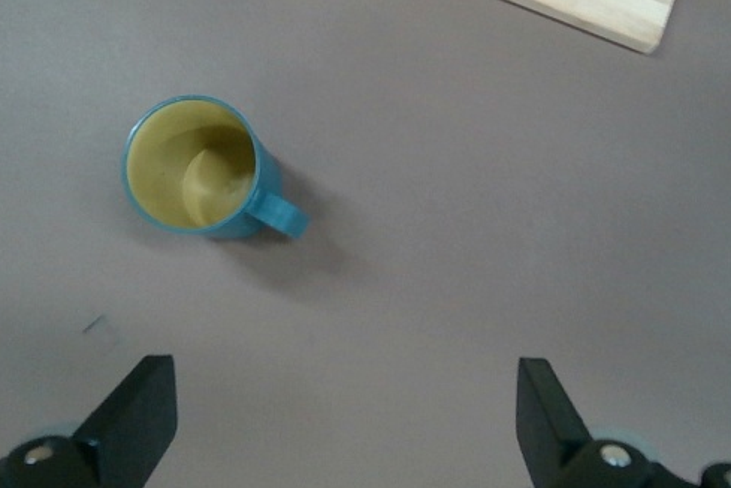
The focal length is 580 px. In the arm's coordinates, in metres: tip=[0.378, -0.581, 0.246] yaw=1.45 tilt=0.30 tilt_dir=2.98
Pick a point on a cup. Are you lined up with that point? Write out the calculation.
Cup: pixel (196, 166)
Going straight down, the gripper lands at: (366, 334)
Error right in the image ≈ -0.124 m
Error up in the image ≈ 0.123 m
Image right, in the arm's axes = (cos(yaw), sin(yaw)) = (cos(1.45), sin(1.45)) = (0.121, 0.993)
Image up, in the arm's axes = (-sin(yaw), cos(yaw)) = (-0.993, 0.121)
Move = error right × image right + error up × image up = -0.124 × (0.121, 0.993) + 0.123 × (-0.993, 0.121) = (-0.137, -0.108) m
New position = tip + move = (0.378, -0.581) + (-0.137, -0.108) = (0.241, -0.689) m
Length of the move = √((-0.137)² + (-0.108)²) = 0.174 m
Lined up (within 0.02 m)? 0.174 ≥ 0.02, so no
